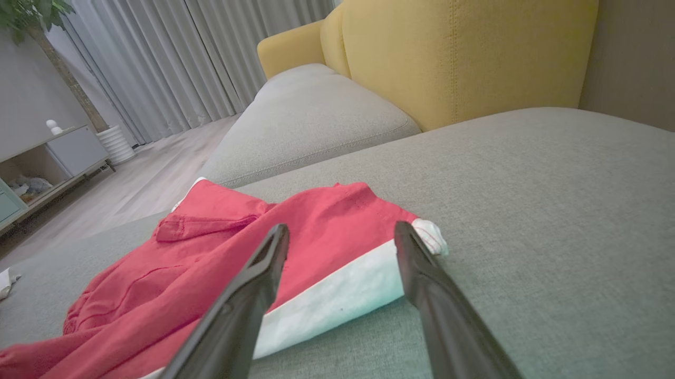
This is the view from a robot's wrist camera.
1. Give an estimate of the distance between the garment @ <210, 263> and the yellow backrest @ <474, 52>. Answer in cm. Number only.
52.0
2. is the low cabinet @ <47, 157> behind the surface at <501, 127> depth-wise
yep
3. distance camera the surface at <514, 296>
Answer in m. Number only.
0.149
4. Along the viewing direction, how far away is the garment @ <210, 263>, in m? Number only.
0.181
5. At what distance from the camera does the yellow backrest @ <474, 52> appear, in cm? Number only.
44.1
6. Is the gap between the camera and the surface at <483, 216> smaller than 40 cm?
yep
